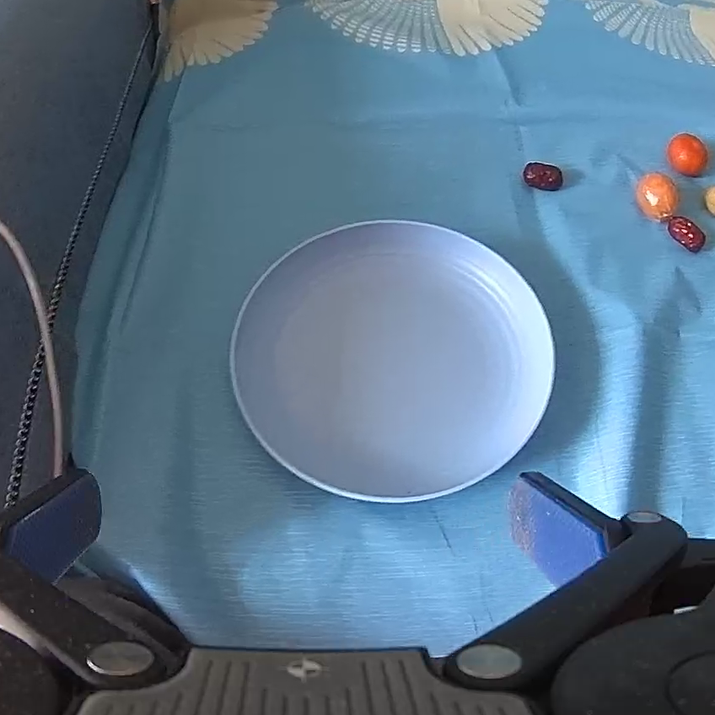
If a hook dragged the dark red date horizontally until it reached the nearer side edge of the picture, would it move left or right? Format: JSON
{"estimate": "right"}

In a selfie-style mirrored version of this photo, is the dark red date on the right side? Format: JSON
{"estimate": "no"}

